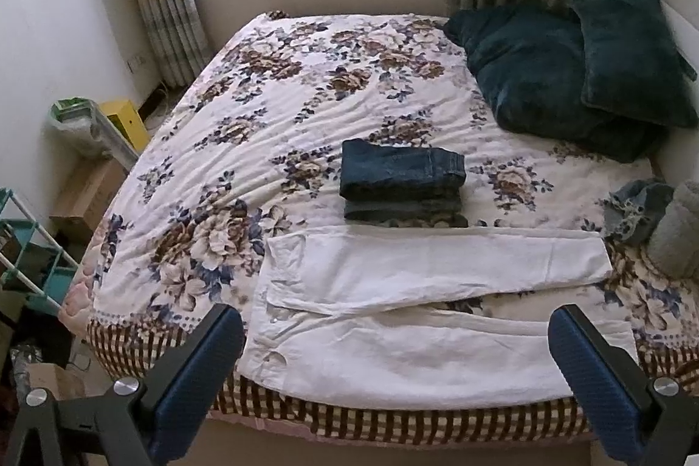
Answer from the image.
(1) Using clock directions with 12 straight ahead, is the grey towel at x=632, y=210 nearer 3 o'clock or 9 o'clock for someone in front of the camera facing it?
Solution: 9 o'clock
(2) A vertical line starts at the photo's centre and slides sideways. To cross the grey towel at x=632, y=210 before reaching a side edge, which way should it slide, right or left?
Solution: right
